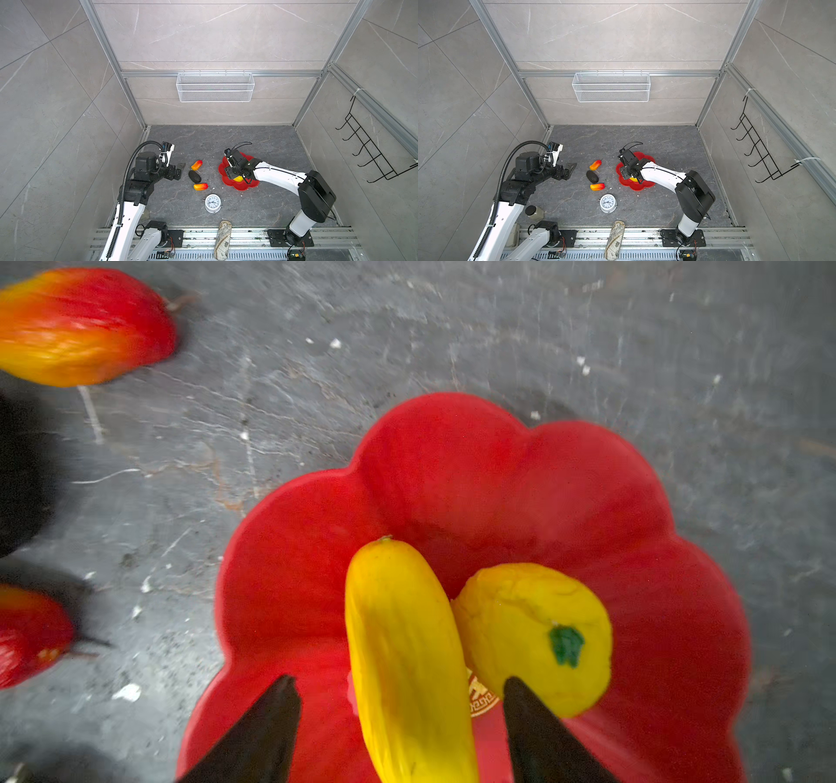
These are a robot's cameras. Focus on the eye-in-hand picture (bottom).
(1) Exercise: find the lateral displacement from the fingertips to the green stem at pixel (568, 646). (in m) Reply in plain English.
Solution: 0.06 m right, approximately.
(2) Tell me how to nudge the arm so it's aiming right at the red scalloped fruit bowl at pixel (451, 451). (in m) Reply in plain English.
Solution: Shift it 0.02 m right and 0.05 m up.
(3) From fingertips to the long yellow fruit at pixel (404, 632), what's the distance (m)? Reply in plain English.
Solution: That's about 0.03 m.
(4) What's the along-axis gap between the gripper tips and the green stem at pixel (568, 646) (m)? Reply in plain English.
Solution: 0.02 m along the approach axis.
